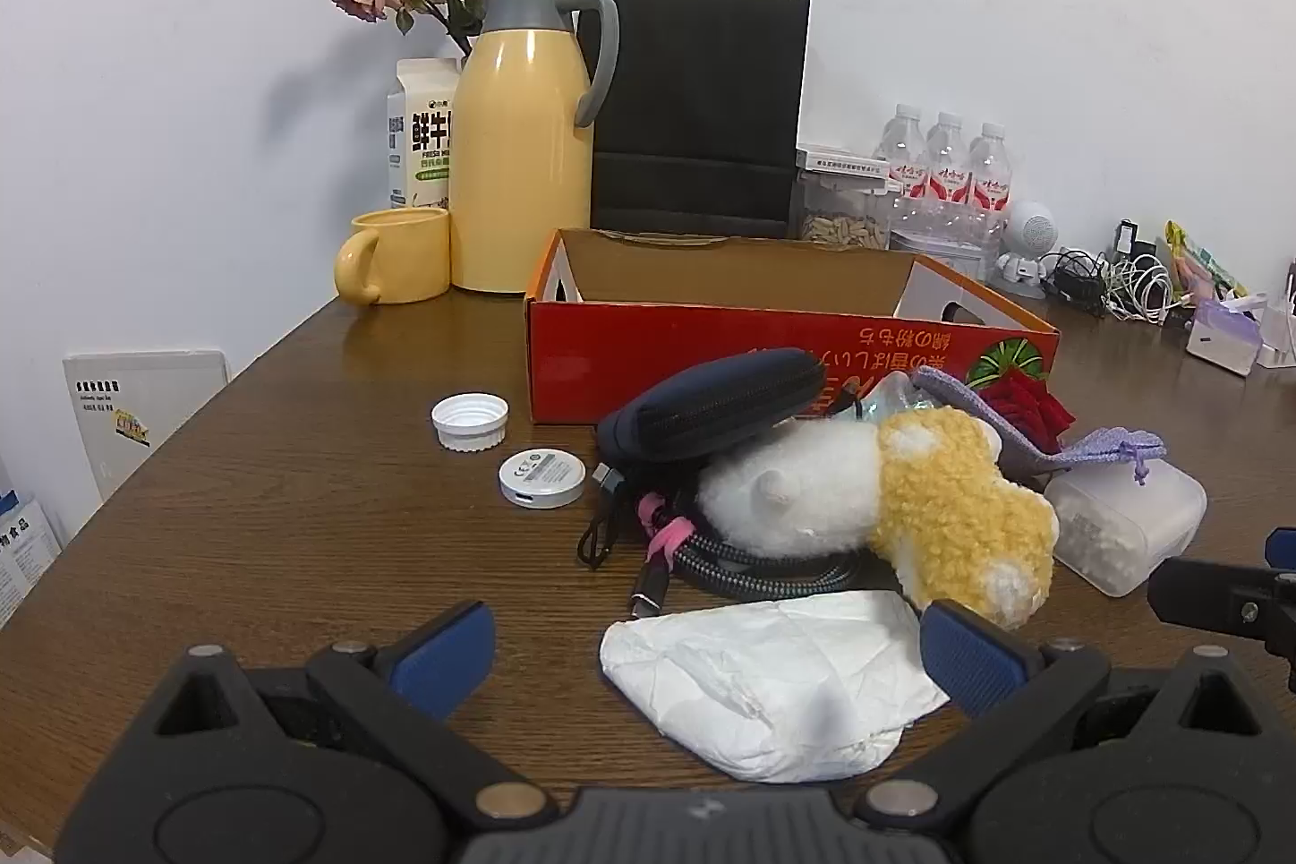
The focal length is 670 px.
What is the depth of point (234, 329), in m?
0.817
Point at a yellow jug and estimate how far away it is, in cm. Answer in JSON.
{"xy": [525, 103], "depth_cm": 51.7}
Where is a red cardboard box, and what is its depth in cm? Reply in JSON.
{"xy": [625, 312], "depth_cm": 34.0}
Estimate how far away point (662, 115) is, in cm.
66.9
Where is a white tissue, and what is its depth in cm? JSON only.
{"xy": [809, 688], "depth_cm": 19.9}
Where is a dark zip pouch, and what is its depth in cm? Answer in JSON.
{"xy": [714, 406], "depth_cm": 22.5}
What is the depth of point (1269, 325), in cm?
69.1
